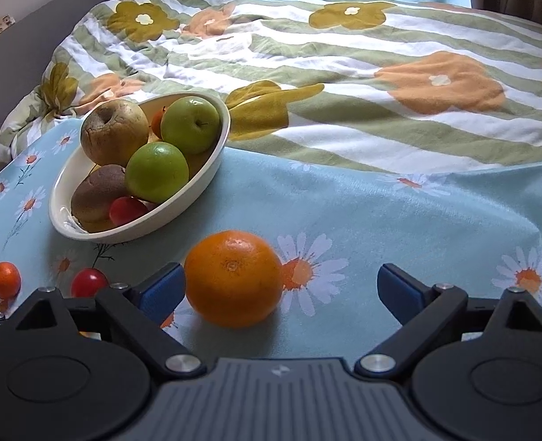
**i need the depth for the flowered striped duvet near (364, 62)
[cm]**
69.2 cm.

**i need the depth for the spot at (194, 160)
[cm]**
29.1 cm.

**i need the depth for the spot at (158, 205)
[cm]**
25.3 cm.

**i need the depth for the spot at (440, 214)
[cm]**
20.9 cm.

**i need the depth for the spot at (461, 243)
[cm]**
19.1 cm.

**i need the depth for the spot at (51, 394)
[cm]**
4.3 cm.

